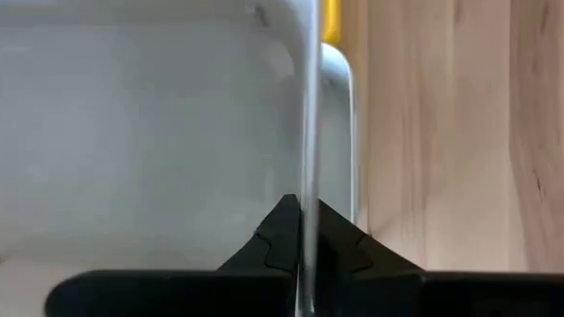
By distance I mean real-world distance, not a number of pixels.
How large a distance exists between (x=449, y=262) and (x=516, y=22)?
0.720 feet

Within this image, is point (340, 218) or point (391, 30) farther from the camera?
point (391, 30)

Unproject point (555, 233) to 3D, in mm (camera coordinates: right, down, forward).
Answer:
(225, 62, 254)

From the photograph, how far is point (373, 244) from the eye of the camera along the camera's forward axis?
70 millimetres

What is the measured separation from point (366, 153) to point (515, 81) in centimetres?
13.9

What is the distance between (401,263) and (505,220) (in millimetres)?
266

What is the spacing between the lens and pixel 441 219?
28.2cm

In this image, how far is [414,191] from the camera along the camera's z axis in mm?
289

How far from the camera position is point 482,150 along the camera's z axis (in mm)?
272

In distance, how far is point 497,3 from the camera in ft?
0.889

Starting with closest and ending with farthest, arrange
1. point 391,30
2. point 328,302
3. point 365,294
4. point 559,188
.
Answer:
point 365,294 < point 328,302 < point 559,188 < point 391,30

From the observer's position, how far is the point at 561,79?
0.836 feet

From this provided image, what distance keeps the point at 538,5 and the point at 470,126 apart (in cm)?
11.4

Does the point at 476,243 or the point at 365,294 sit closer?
the point at 365,294

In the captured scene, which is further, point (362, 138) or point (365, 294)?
point (362, 138)

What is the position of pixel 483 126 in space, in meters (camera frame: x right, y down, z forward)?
(0.178, -0.029, 0.272)

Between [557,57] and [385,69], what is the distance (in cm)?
13.6

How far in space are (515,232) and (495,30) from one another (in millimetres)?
177

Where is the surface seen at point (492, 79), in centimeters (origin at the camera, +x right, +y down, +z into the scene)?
(18.6, -7.0, 27.1)

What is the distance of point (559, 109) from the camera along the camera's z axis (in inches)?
10.02

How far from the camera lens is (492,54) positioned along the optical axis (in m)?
0.271

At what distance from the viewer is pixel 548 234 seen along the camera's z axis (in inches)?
10.04

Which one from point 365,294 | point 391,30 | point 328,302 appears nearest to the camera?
point 365,294
